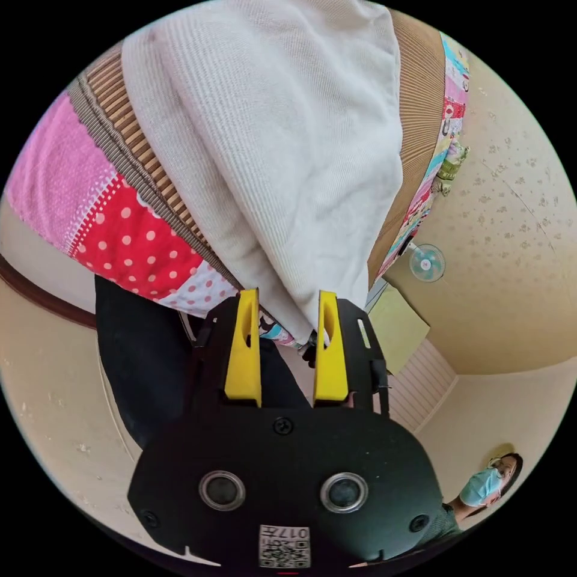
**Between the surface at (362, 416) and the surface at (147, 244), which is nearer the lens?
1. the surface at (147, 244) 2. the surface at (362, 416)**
2. the surface at (362, 416)

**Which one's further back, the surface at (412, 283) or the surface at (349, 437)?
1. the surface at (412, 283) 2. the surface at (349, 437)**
1. the surface at (412, 283)

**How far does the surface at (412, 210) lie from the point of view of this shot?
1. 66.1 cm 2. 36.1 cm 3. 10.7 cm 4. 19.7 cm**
1. 66.1 cm

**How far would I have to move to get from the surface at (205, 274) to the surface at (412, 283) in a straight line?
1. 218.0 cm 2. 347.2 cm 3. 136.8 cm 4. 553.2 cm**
1. 218.0 cm

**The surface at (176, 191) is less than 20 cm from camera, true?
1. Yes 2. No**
1. Yes

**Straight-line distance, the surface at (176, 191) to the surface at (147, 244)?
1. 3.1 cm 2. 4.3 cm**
2. 4.3 cm

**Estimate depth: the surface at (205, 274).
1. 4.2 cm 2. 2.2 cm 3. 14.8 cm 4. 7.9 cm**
3. 14.8 cm

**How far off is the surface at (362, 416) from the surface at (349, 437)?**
0.9 cm

